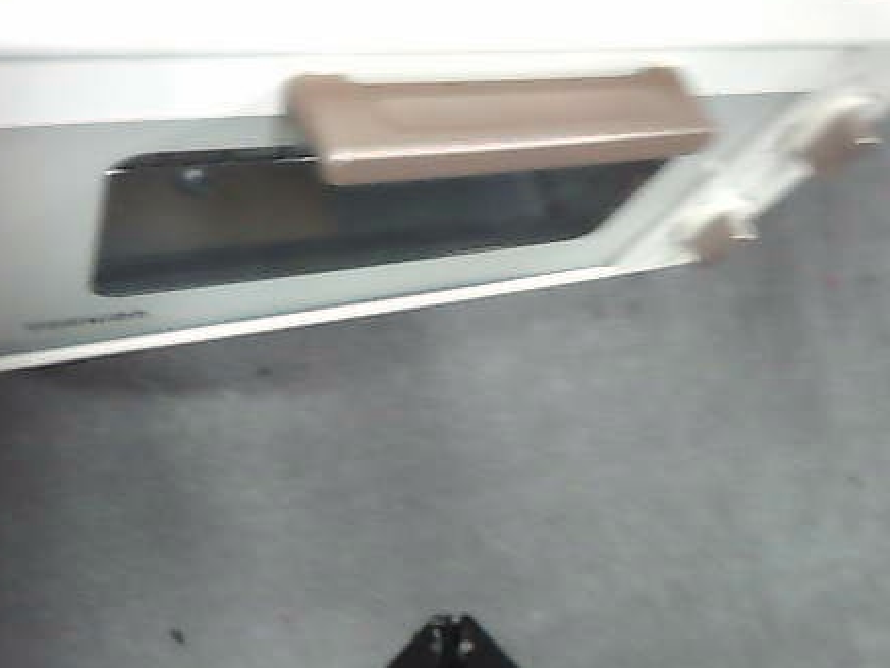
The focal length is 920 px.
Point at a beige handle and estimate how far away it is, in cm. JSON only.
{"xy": [375, 133], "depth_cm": 23.1}
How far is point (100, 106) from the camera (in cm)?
22.1
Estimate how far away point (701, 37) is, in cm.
28.6
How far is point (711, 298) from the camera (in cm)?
53.5
